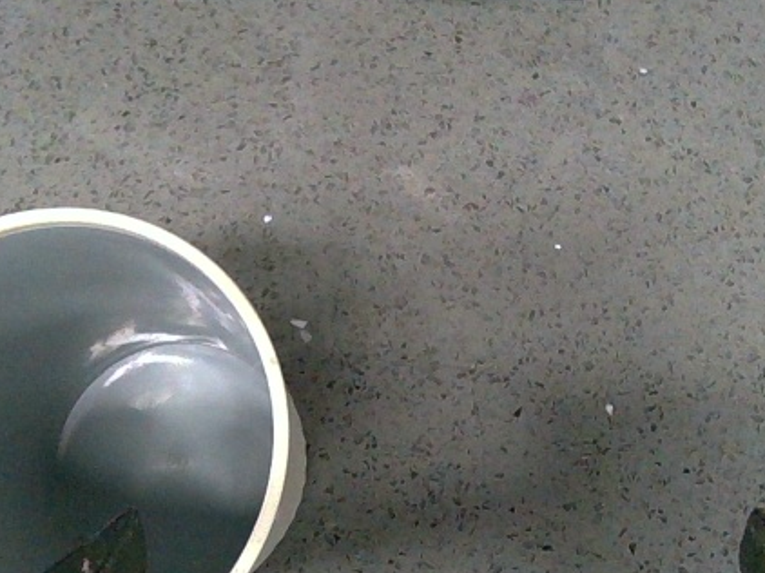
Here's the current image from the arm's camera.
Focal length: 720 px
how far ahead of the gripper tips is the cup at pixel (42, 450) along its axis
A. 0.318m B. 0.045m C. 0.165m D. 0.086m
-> D
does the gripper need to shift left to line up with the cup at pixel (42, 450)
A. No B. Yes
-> B
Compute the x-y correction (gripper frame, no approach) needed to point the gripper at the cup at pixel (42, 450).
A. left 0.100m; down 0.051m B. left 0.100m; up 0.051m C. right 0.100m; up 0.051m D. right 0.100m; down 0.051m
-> A
